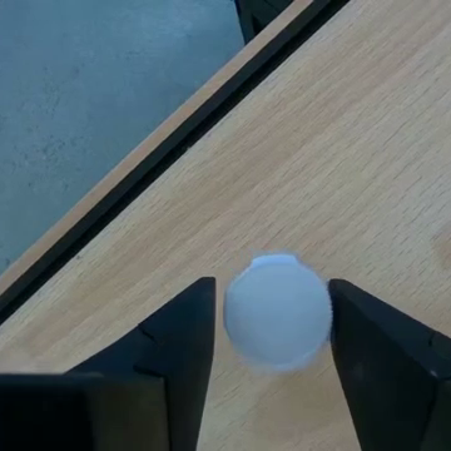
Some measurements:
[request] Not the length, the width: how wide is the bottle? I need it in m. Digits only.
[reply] 0.027
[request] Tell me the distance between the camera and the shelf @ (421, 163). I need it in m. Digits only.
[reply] 0.154
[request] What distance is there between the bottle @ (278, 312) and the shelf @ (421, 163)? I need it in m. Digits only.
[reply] 0.096
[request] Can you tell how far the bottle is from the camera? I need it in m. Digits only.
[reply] 0.095
